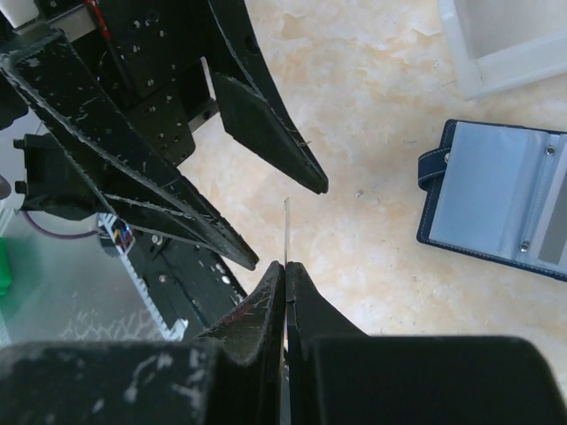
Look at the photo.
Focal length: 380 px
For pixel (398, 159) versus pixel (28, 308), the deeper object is pixel (28, 308).
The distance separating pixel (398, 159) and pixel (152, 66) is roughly 22.8 centimetres.
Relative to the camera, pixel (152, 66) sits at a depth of 17.6 centimetres.
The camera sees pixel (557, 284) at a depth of 26.3 centimetres.
